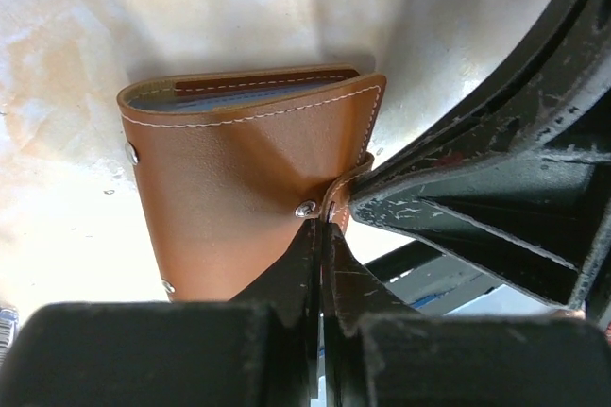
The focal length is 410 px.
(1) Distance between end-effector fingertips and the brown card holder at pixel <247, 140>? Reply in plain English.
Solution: Straight-line range from the fingertips to the brown card holder at pixel <247, 140>: 4.9 centimetres.
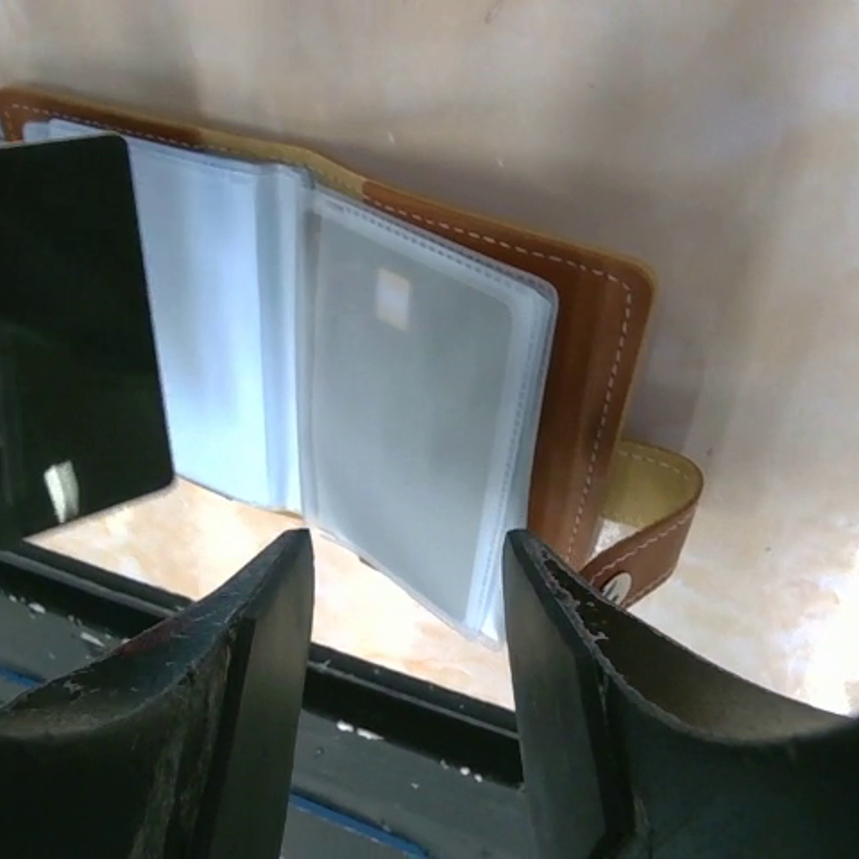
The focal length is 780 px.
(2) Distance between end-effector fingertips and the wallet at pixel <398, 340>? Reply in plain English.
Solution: Straight-line range from the fingertips to the wallet at pixel <398, 340>: 3.9 centimetres.
